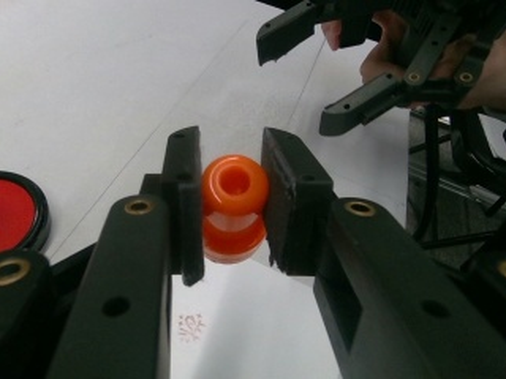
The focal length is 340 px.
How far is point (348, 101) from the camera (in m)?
0.170
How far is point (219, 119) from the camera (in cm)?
28.7
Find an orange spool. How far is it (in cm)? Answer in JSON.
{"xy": [233, 177], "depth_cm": 10.4}
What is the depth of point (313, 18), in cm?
20.5
